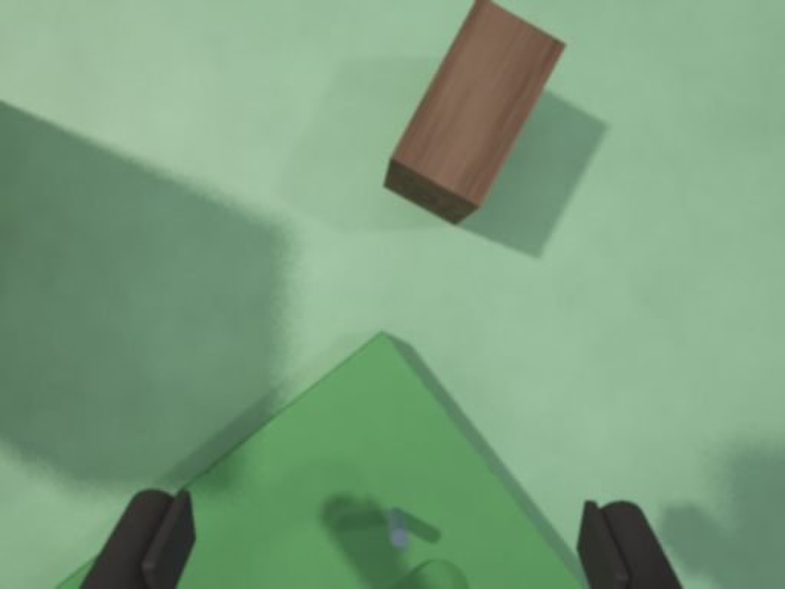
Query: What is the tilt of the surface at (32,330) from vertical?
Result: roughly 90 deg
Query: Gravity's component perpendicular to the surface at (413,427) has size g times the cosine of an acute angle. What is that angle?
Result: roughly 0 deg
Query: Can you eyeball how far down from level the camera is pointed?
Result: roughly 86 deg
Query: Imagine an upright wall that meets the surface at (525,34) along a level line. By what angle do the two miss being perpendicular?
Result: roughly 0 deg
